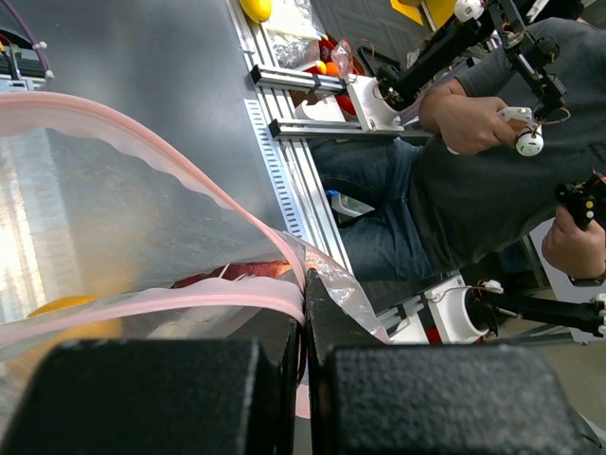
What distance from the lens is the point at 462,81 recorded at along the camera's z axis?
0.85m

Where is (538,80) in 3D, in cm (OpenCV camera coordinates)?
(36.7, -23.7, 57.8)

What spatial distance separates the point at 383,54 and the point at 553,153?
278.2 centimetres

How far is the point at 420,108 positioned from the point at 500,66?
189mm

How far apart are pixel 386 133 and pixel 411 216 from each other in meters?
0.23

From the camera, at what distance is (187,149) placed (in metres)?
0.61

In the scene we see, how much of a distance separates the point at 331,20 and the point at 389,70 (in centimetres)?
236.1

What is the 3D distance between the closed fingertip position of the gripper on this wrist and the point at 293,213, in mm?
562

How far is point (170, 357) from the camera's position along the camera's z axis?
34mm

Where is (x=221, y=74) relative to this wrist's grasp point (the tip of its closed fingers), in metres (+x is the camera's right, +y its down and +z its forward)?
(-0.162, -0.317, 0.558)

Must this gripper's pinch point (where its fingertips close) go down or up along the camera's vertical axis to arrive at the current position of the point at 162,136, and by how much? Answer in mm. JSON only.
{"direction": "up", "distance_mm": 168}

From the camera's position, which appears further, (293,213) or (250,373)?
(293,213)

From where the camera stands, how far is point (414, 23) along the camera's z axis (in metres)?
3.90

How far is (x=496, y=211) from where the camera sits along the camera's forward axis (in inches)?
34.63

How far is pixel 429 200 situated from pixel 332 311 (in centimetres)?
92.5

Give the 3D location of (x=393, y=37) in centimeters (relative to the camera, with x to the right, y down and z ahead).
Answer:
(81.9, -180.8, 344.7)

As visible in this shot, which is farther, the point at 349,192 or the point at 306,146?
the point at 349,192

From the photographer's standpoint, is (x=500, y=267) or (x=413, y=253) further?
(x=500, y=267)

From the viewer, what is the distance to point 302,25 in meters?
1.11

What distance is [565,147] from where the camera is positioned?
0.77 m

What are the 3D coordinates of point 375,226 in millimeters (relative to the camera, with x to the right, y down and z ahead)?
(193, -12, 1035)

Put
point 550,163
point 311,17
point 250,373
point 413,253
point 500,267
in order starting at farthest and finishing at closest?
point 500,267 → point 311,17 → point 413,253 → point 550,163 → point 250,373

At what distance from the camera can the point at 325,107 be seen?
0.87 metres

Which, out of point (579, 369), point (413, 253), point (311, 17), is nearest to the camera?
point (413, 253)

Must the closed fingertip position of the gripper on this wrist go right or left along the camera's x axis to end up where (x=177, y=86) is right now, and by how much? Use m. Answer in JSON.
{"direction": "left", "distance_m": 0.220}

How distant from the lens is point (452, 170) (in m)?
0.91

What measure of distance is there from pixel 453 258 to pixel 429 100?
16.59 inches
